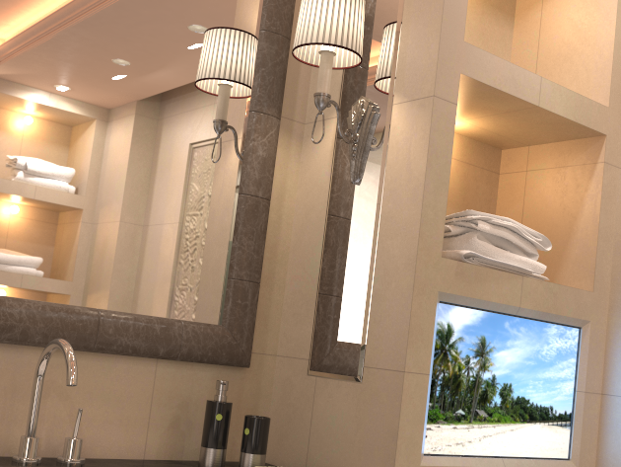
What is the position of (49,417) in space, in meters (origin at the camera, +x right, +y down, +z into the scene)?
(-0.59, 0.41, 1.95)

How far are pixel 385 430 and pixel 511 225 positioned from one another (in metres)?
0.61

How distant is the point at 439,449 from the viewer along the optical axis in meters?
2.04

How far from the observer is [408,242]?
202cm

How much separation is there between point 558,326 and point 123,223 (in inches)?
45.9

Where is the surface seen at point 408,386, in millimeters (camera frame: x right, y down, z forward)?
(221, 344, 1957)

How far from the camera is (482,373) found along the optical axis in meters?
2.14

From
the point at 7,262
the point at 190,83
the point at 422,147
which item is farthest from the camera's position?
the point at 190,83

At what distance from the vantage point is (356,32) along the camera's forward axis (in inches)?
83.1

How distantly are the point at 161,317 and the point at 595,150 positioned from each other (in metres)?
1.30

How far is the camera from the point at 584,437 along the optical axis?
2.35 metres

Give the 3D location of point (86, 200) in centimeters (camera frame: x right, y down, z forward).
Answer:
(-51, -7, 201)

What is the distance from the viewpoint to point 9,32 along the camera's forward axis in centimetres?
192

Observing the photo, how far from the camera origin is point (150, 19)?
83.8 inches

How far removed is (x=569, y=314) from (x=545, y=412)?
0.88ft

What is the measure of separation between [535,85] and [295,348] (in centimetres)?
92

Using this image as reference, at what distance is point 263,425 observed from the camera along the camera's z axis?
2052 mm

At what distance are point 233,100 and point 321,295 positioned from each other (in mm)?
551

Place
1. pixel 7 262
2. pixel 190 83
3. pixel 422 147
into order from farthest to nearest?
pixel 190 83 → pixel 422 147 → pixel 7 262

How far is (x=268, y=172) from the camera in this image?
90.5 inches

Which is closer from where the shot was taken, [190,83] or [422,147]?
[422,147]

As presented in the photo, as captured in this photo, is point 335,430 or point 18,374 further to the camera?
point 335,430
